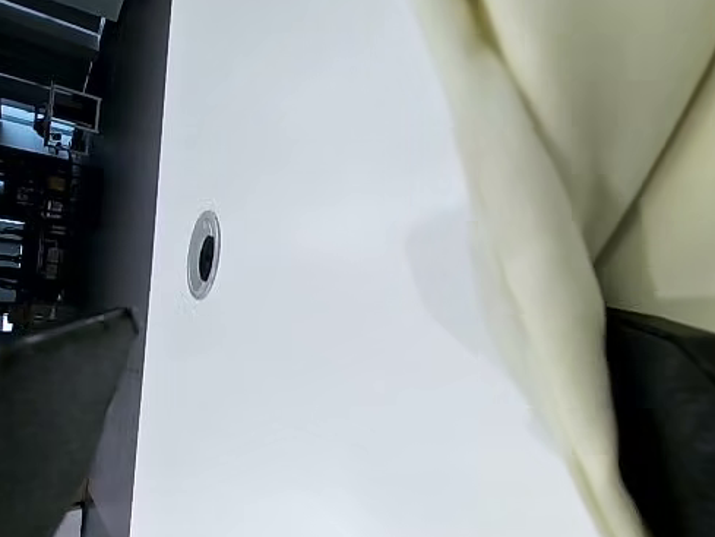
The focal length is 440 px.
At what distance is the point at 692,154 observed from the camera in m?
0.076

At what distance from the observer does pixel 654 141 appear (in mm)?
82

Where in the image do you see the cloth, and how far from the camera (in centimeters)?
[619,114], 8.5 centimeters

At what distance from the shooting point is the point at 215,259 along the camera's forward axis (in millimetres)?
312

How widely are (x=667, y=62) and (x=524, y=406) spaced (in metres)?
0.072

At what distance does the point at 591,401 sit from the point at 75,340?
85 millimetres

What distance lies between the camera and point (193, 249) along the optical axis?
1.195 feet

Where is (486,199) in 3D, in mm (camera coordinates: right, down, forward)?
(28, -15, 95)

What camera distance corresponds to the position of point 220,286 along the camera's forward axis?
0.989 ft

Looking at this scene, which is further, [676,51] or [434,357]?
[434,357]

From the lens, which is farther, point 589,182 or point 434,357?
point 434,357

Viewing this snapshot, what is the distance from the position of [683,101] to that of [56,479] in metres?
0.123

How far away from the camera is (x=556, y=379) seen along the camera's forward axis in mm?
71

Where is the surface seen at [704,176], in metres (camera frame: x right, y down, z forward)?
(0.059, -0.016, 0.074)

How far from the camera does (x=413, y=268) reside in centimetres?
14.0

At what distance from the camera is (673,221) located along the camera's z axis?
77 mm

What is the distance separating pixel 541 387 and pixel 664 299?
0.030m
